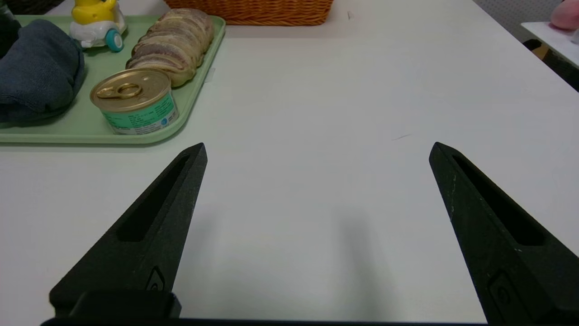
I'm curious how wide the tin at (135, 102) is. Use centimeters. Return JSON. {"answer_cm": 5.7}
